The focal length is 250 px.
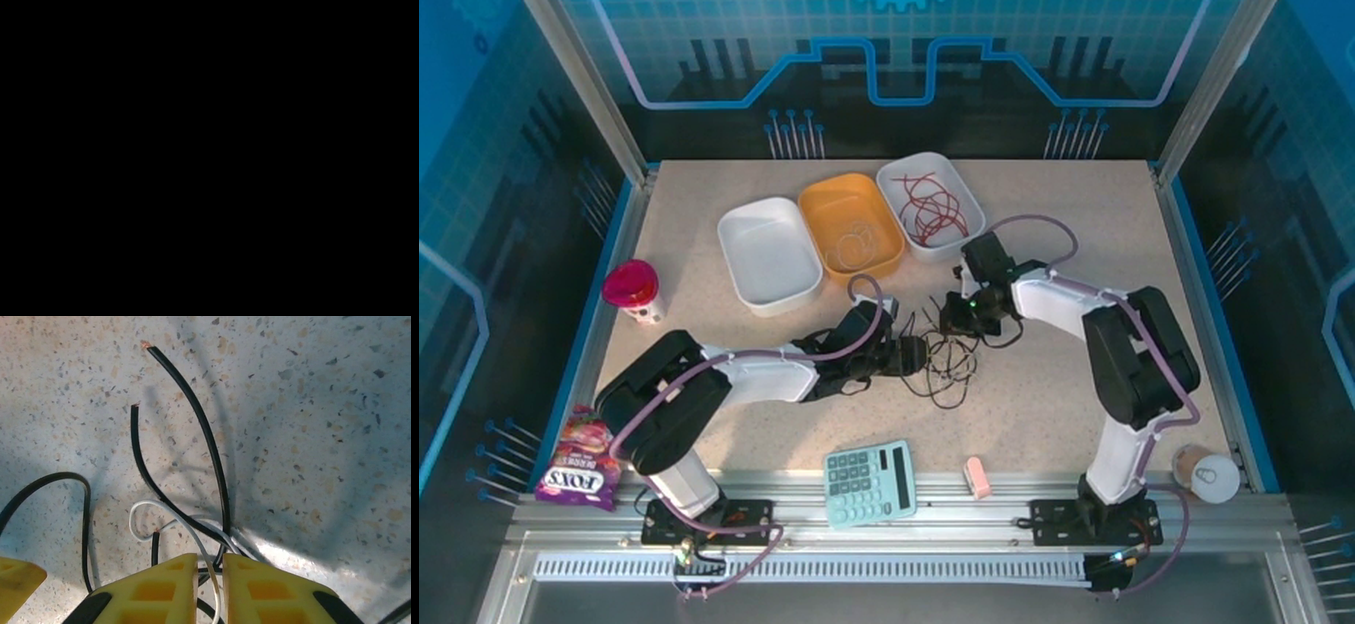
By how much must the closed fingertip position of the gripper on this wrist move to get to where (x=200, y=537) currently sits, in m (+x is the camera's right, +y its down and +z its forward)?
(-0.004, -0.004, 0.025)

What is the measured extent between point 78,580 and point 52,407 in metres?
0.12

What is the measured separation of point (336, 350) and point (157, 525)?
4.11 inches

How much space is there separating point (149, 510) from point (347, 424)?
9.5cm

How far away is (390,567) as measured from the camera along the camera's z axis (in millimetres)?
86

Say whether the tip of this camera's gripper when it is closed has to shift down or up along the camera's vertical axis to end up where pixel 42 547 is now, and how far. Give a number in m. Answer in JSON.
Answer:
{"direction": "down", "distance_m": 0.020}

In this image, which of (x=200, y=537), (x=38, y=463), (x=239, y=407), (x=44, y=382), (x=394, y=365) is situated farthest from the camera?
(x=38, y=463)

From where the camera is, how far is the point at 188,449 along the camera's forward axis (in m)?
0.11

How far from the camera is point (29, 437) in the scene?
15.6 centimetres

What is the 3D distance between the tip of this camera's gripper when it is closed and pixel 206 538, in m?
0.02

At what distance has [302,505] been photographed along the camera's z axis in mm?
94

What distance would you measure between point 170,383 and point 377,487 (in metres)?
0.09

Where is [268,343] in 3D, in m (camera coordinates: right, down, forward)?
(0.021, -0.044, 0.086)

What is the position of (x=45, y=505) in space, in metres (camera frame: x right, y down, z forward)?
(-0.108, 0.022, 0.166)

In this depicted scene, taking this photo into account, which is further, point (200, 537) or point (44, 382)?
point (44, 382)

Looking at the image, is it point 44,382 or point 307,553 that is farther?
point 44,382

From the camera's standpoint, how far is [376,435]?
0.258ft

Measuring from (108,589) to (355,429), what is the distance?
8.8cm

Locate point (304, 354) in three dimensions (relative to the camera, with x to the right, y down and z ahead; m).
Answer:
(0.032, -0.039, 0.082)

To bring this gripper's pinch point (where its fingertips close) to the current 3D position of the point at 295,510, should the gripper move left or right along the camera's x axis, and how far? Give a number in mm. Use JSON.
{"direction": "right", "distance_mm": 33}

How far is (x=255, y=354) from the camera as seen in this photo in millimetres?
88

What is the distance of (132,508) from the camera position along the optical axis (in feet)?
0.43

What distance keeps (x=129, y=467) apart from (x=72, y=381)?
0.05 metres

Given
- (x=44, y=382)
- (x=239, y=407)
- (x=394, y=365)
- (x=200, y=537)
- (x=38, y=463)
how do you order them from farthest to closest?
(x=38, y=463), (x=44, y=382), (x=200, y=537), (x=239, y=407), (x=394, y=365)

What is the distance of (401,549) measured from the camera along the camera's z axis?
83mm

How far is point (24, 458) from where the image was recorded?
16.4 cm

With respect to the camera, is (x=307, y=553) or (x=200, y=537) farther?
(x=200, y=537)
